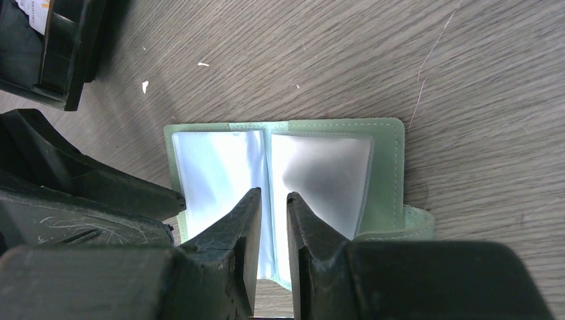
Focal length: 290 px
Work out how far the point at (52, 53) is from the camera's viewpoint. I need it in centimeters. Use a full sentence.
From where the picture was taken, the point at (52, 53) is about 20.1 centimeters away.
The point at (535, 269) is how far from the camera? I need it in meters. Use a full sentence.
In this image, the depth of the point at (535, 269) is roughly 0.115 meters.
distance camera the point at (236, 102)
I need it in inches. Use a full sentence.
The depth of the point at (236, 102) is 7.0 inches.
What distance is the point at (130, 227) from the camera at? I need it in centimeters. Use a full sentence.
The point at (130, 227) lies at roughly 14.6 centimeters from the camera.
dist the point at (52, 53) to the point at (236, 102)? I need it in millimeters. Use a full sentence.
The estimated distance from the point at (236, 102) to the point at (52, 53) is 142 millimeters.
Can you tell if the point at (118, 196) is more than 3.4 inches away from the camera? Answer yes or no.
Yes.
